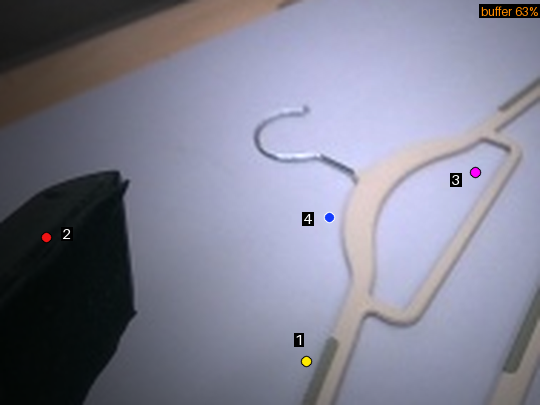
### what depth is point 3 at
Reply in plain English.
From where the picture was taken, point 3 is about 14.0 in away.

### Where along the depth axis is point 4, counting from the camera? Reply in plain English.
Judging by eye, point 4 is 13.4 in from the camera.

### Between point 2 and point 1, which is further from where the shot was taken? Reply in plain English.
Measured from the camera, the farther of point 1 and point 2 is point 1.

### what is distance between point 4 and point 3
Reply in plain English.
The vector from point 4 to point 3 has a length of 3.7 in.

